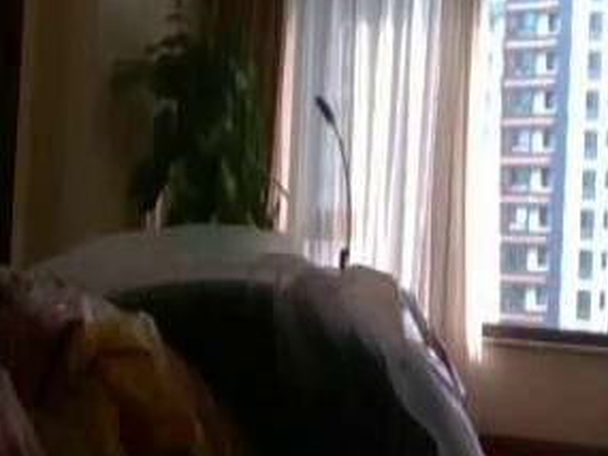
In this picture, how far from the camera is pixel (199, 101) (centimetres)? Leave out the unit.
352.0
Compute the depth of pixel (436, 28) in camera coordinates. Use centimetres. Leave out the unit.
383.4
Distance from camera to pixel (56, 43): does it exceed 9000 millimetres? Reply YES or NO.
NO.
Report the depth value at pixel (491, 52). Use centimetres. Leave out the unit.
388.2
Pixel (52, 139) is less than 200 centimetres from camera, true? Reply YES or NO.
NO.
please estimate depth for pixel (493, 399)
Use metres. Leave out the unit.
3.501
